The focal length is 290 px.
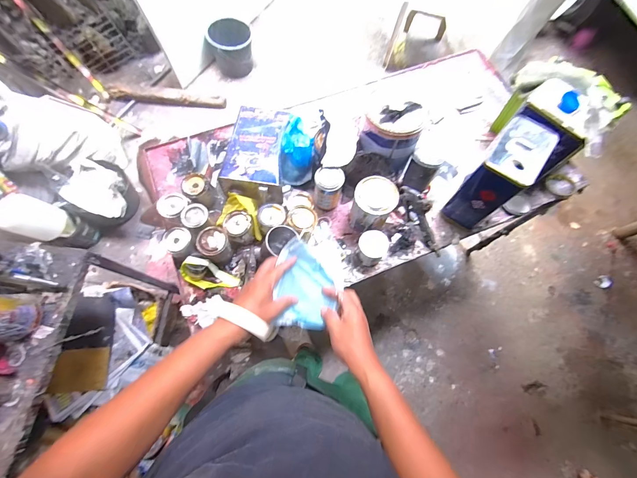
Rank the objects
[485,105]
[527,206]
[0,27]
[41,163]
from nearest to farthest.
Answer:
[527,206], [485,105], [41,163], [0,27]

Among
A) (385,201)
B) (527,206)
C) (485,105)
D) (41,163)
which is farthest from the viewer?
(41,163)

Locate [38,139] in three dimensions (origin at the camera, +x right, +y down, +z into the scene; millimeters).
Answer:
(-1176, -420, 1220)

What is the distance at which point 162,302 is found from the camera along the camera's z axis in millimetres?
1195

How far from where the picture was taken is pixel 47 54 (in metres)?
1.705

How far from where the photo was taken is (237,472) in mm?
267

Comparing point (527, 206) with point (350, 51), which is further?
point (350, 51)

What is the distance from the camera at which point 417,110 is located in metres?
0.707

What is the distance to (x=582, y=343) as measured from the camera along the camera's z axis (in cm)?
143.9

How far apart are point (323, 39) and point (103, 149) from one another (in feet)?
5.281

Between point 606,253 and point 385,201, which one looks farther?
point 606,253

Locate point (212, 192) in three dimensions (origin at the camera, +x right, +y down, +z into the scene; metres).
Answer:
(-0.299, -0.131, 0.817)

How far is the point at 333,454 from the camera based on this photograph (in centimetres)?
31.7

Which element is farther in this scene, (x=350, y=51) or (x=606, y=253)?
(x=350, y=51)

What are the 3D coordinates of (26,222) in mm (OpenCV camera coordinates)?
(-1205, -66, 1195)

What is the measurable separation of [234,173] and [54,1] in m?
1.925

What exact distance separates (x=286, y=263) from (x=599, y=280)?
1.849 metres

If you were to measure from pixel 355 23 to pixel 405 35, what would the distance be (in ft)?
1.323

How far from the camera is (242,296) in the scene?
459 mm

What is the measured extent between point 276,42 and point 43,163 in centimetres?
160.2

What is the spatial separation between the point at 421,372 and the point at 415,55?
85.76 inches

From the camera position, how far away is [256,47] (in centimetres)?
201.7

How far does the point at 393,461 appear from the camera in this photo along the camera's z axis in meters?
0.371
